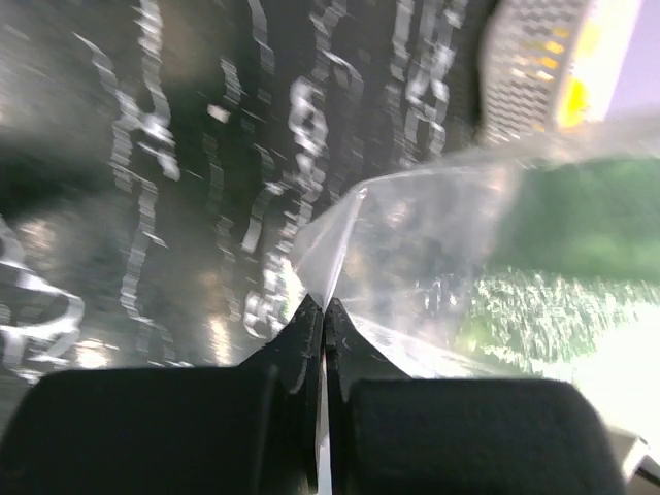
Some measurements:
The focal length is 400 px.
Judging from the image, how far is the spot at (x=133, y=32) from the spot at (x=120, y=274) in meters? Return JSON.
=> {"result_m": 0.095}
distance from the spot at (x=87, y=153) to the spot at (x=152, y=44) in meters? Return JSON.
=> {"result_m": 0.046}
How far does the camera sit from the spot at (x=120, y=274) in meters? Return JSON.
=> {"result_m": 0.171}
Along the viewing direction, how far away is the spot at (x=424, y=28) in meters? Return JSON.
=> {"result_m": 0.291}
